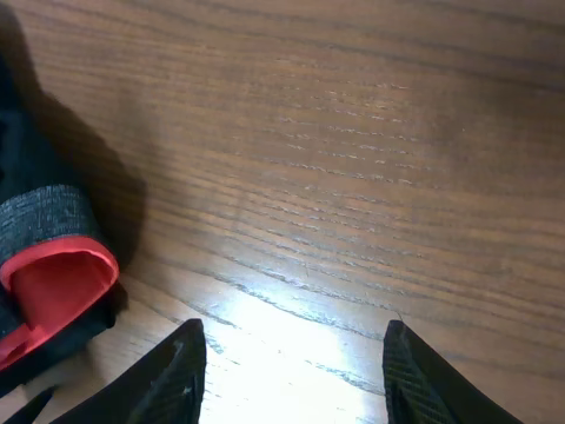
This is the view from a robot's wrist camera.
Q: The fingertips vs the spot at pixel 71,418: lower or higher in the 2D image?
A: higher
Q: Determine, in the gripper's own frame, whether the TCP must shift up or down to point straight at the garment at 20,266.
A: down
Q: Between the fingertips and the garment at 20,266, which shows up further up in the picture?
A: the garment at 20,266
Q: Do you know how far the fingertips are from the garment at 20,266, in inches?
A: 7.6
